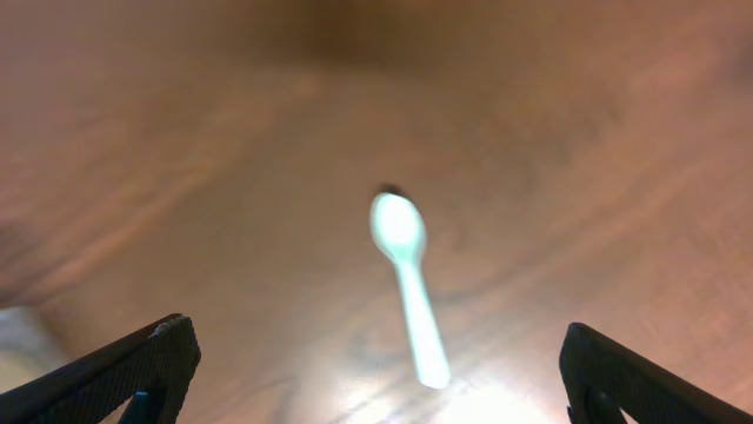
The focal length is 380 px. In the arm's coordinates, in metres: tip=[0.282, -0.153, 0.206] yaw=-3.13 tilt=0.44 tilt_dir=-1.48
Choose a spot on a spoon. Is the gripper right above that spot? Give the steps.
Spoon: at (398, 231)
Where the gripper would land: (384, 255)
Error right in the picture ≈ 0.010 m
Error up in the picture ≈ 0.020 m
Picture right, in the arm's axes = (cos(yaw), sin(yaw)) = (cos(-3.13), sin(-3.13)) = (-1.000, -0.012)
Picture up, in the arm's axes = (-sin(yaw), cos(yaw)) = (0.012, -1.000)
Move = error right × picture right + error up × picture up = 0.010 × (-1.000, -0.012) + 0.020 × (0.012, -1.000) = (-0.010, -0.020) m
Target = tip + move = (0.282, -0.153) + (-0.010, -0.020) = (0.272, -0.173) m
Length of the move = √((-0.010)² + (-0.020)²) = 0.022 m
Lined up (within 0.02 m)? 0.022 ≥ 0.02, so no
